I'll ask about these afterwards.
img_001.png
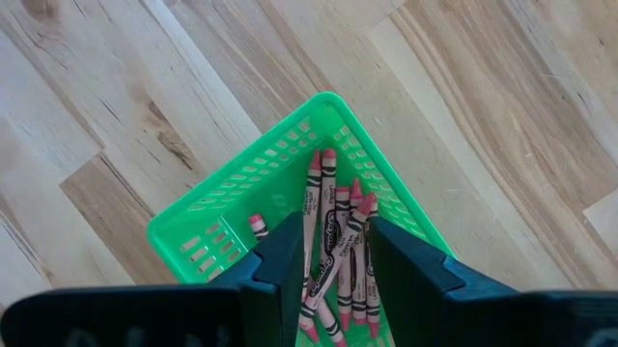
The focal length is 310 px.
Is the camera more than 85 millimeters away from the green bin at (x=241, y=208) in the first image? Yes
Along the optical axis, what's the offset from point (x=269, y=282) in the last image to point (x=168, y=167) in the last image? About 143 millimeters
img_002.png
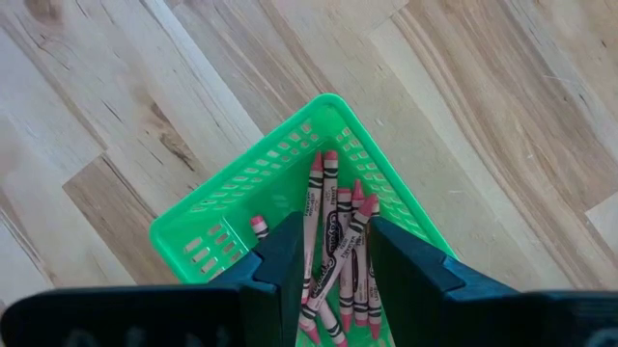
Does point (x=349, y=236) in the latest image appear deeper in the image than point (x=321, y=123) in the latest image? Yes
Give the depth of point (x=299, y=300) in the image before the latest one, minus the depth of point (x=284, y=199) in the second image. -110 millimeters
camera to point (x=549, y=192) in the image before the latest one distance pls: About 193 millimeters
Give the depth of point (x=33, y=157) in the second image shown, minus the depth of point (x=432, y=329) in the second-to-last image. 146 millimeters
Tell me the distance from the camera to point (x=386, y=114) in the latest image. About 195 millimeters
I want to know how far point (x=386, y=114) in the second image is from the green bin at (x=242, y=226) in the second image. About 116 millimeters
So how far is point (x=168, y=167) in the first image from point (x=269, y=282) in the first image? About 170 millimeters
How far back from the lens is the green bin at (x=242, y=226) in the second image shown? About 203 millimeters
